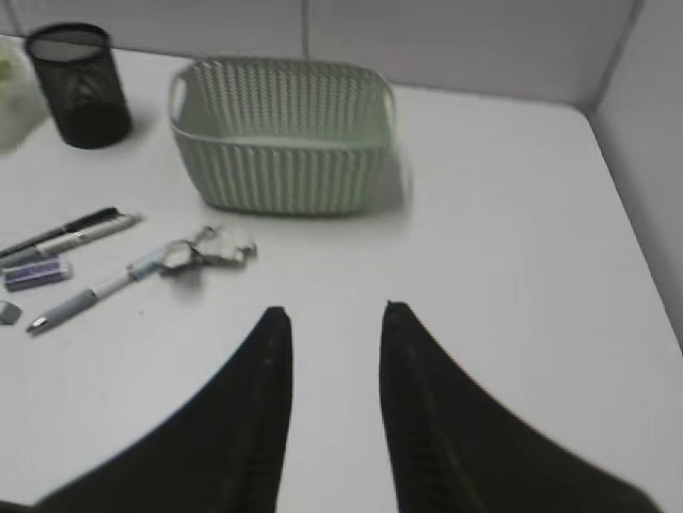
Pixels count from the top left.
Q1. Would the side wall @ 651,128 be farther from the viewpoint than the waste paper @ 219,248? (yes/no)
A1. yes

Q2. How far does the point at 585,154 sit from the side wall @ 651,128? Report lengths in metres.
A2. 0.075 metres or so.

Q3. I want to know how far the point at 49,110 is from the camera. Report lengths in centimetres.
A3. 55.1 centimetres.

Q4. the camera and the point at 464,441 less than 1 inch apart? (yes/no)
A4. no

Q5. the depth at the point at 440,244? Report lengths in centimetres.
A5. Approximately 51.0 centimetres.

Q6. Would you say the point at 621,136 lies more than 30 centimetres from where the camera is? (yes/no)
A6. yes

